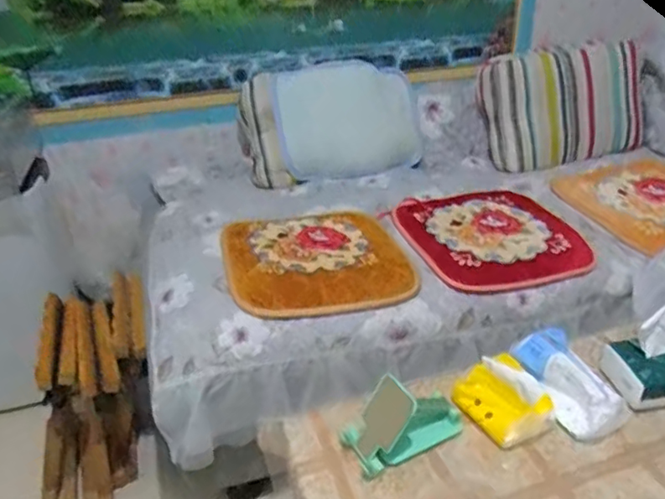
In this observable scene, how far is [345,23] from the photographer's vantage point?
164.8 centimetres

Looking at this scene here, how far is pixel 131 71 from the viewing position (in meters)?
1.525

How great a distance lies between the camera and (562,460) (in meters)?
0.621

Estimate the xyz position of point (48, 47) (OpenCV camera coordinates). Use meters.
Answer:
(-0.692, -0.493, 1.396)

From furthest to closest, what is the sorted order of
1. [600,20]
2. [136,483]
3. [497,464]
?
1. [600,20]
2. [136,483]
3. [497,464]

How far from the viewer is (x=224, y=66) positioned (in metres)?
1.622

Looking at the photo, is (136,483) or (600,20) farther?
(600,20)

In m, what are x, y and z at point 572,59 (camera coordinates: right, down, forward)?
(0.693, -0.550, 1.576)

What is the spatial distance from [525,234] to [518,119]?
0.462 metres

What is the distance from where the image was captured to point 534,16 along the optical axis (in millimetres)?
1803

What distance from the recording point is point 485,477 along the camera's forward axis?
1.998 ft

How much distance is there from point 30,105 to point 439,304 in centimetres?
119.9

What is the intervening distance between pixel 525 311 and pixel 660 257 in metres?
0.353

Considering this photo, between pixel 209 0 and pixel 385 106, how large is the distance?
0.570m

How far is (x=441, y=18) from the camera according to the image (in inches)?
67.09

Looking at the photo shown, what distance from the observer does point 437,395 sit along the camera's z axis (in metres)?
0.687

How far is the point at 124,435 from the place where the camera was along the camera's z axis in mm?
1229

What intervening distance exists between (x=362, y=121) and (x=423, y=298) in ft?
2.499

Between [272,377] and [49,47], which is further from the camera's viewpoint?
[49,47]

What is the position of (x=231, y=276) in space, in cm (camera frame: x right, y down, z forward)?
(-19.5, 5.2, 109.5)

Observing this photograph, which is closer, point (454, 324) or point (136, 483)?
point (454, 324)

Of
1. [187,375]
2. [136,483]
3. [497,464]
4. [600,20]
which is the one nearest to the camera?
[497,464]

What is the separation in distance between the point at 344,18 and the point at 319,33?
0.283 ft
